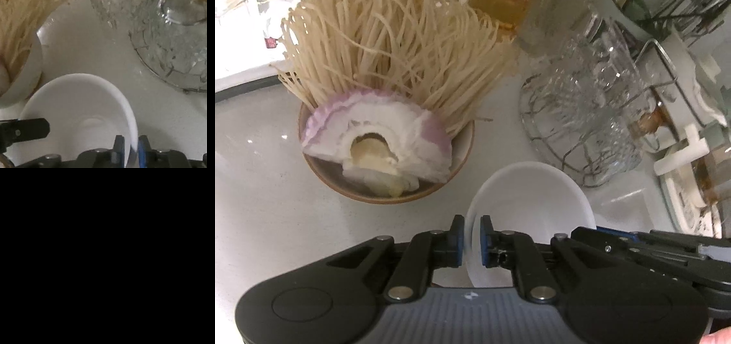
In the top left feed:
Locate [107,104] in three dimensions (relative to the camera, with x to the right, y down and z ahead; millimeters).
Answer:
(3, 16, 172)

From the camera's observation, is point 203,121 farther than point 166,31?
Yes

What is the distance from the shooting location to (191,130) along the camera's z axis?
0.622 feet

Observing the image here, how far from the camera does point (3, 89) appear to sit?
0.672 ft

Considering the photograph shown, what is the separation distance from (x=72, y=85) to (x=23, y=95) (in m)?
0.089

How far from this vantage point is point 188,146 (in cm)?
18.5

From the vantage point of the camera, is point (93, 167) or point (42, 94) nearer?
point (93, 167)

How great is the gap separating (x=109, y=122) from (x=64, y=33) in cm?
16.3

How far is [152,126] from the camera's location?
0.205 m

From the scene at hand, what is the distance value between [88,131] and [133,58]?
0.319ft

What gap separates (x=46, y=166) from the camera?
82mm

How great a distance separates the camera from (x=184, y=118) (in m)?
0.196

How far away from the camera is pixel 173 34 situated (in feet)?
0.477

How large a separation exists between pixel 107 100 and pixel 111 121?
2.3 centimetres

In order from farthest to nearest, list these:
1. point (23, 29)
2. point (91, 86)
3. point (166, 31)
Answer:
point (23, 29) → point (91, 86) → point (166, 31)

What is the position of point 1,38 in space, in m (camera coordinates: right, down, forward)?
(-0.104, -0.046, 0.209)

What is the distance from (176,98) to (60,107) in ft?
0.356

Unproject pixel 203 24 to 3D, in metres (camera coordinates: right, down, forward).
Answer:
(0.065, -0.040, 0.134)

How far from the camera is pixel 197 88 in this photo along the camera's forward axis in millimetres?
202

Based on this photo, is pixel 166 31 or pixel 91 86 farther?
pixel 91 86

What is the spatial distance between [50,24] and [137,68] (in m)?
0.157

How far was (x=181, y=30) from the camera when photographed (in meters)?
0.142

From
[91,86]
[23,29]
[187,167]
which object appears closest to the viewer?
[187,167]
